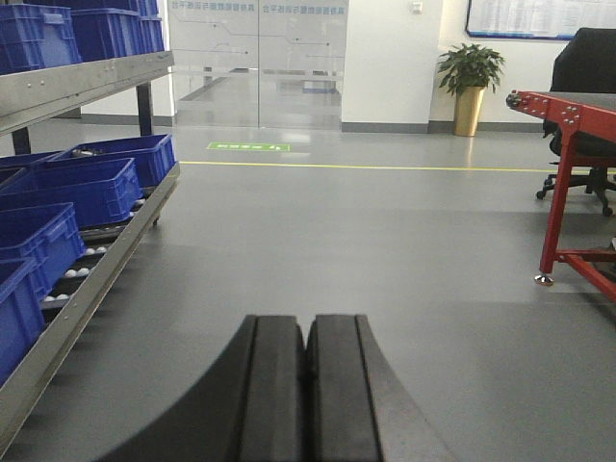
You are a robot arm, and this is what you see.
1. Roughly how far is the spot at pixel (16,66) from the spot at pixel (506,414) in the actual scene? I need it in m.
It's about 1.55 m.
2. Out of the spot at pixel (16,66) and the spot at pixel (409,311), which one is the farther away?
I think the spot at pixel (409,311).
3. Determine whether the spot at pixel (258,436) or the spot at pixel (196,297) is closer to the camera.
Looks like the spot at pixel (258,436).
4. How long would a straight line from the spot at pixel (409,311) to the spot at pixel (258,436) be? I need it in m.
My estimate is 1.82 m.
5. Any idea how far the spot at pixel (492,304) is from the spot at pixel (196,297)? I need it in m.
About 1.16 m, straight-line.
